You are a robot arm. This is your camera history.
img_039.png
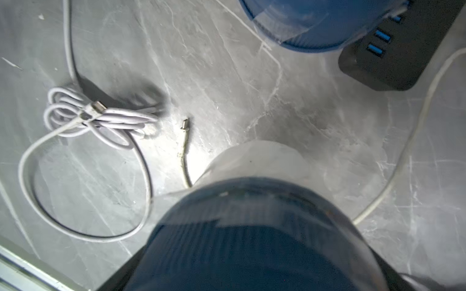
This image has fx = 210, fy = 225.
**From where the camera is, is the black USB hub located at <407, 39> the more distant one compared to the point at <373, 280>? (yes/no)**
yes

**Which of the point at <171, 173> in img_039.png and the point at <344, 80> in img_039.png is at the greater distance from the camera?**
the point at <171, 173> in img_039.png

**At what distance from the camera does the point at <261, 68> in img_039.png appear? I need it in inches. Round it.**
7 inches

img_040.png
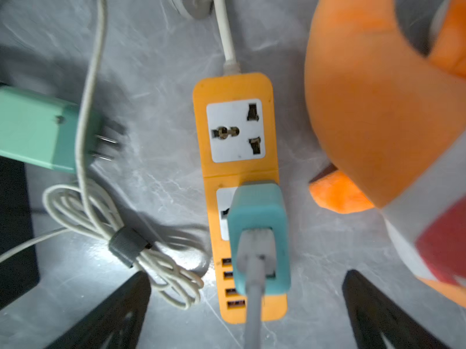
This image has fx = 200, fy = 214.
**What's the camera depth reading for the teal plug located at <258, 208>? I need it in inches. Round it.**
3 inches

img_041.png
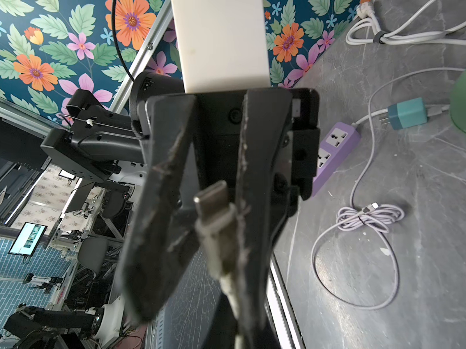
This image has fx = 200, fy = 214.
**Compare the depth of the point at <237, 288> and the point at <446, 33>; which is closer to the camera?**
the point at <237, 288>

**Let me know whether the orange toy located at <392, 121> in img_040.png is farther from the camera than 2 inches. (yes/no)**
yes

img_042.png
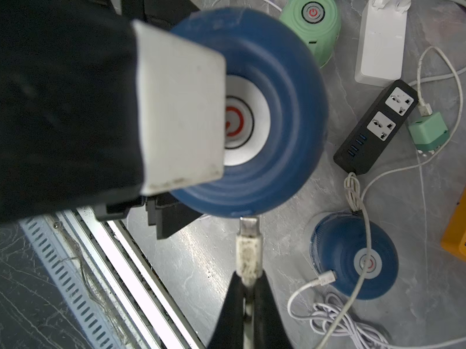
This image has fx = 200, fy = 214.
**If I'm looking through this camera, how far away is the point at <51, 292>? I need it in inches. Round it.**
14 inches

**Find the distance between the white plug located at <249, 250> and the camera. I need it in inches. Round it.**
3 inches

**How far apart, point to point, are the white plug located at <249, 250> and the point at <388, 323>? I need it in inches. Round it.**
15 inches

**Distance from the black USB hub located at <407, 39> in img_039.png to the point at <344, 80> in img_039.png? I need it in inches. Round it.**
2 inches

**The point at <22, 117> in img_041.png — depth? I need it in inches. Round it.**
21 inches

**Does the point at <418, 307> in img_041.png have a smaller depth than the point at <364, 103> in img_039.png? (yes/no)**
no

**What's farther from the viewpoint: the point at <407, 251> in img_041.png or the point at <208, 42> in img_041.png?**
the point at <407, 251> in img_041.png

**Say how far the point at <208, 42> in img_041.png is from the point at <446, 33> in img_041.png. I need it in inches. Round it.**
20 inches

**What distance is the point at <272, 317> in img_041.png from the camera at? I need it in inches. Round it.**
15 inches

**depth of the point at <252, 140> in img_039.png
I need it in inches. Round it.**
7 inches

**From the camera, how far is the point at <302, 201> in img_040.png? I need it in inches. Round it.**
6 inches

